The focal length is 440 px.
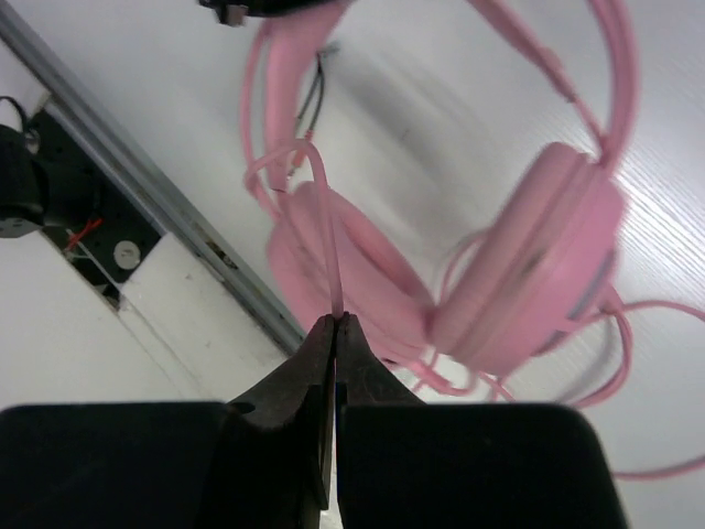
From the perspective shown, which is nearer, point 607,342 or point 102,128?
point 607,342

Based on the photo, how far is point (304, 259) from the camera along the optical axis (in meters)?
0.194

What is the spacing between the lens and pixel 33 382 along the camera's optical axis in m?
0.498

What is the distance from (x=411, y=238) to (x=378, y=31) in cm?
17.9

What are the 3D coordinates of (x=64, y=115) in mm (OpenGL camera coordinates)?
(-307, 161, -455)

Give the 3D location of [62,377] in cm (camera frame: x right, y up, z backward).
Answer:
(-33.1, -12.4, -48.7)

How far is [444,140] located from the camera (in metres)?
0.362

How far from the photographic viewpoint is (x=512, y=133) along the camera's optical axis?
1.140 ft

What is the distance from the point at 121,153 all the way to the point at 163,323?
0.589 feet

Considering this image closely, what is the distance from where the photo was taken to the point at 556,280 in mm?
162

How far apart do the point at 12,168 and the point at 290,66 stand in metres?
0.267

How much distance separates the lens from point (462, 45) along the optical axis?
352 mm

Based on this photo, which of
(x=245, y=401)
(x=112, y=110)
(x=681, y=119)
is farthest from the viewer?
(x=112, y=110)

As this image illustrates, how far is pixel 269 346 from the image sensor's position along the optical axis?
41.7 centimetres

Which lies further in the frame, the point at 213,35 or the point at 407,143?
the point at 213,35

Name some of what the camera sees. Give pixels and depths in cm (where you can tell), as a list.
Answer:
- thin pink cable (326, 231)
- metal rail (132, 176): 44.2 cm

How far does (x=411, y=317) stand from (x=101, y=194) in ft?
1.281

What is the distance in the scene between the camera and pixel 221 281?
0.427 m
